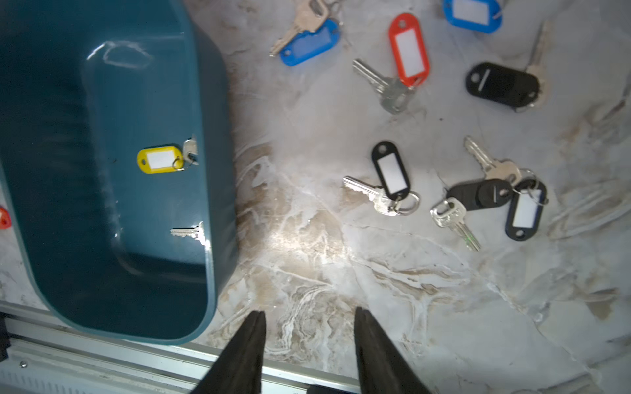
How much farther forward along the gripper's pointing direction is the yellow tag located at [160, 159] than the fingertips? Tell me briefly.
Around 13.7 centimeters to go.
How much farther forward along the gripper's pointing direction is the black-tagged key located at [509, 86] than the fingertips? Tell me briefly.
Around 11.5 centimeters to go.
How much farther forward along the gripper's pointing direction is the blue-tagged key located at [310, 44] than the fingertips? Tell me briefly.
Around 14.1 centimeters to go.
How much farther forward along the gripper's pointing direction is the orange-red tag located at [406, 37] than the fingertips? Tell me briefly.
Around 13.4 centimeters to go.
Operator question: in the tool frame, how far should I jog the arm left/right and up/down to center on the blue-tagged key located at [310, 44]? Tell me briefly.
You'd move 0.3 centimeters left and 10.9 centimeters up.
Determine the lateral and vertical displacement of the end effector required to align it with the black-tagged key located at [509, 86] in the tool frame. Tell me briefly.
Shift 14.2 centimeters right and 8.3 centimeters up.
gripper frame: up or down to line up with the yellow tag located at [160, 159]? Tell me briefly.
Move the gripper up.
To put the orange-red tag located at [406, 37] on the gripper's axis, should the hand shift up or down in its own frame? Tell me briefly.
It's up.
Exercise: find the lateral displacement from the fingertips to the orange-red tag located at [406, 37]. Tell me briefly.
Estimate: 6.9 centimeters right.
